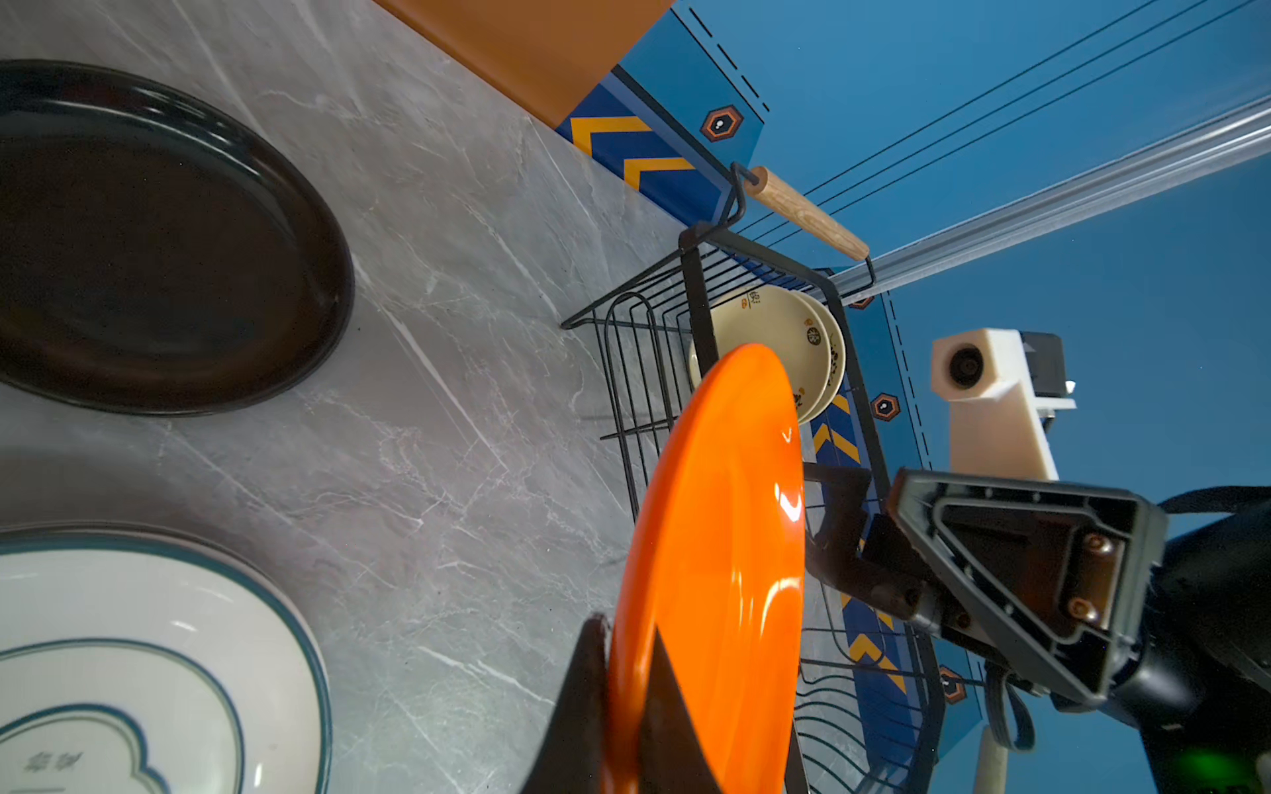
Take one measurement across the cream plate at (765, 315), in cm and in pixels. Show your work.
Real size ≈ 13.4 cm
Opposite edges: (726, 298), (826, 381)
Size in the image = √((826 - 726)² + (381 - 298)²) = 130 px
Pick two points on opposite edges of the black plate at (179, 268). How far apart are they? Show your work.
Real size ≈ 15.0 cm
Opposite edges: (176, 90), (176, 414)
Size in the image = 414 - 90 = 324 px
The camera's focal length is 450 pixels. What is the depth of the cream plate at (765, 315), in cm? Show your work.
Distance = focal length · real size / size in the image = 450 · 13.4 / 130 = 46.4 cm
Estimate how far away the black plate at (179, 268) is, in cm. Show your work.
Distance = focal length · real size / size in the image = 450 · 15.0 / 324 = 20.8 cm
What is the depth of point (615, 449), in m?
0.416
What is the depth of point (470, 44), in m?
0.400
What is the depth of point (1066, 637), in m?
0.141
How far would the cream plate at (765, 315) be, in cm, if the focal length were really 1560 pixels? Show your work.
Distance = focal length · real size / size in the image = 1560 · 13.4 / 130 = 160.8 cm
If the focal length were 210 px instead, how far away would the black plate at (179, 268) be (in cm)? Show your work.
Distance = focal length · real size / size in the image = 210 · 15.0 / 324 = 9.7 cm
